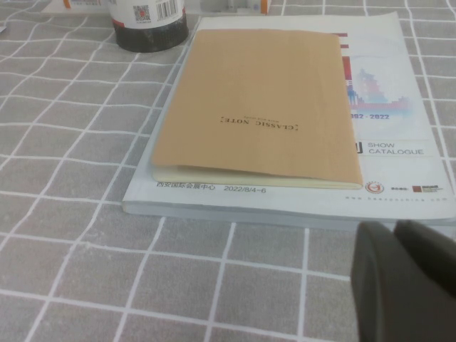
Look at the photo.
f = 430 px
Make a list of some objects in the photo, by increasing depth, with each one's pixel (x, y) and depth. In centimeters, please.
white catalogue book: [405, 177], 29.3 cm
brown notebook: [271, 107], 33.9 cm
black bottle: [140, 26], 45.4 cm

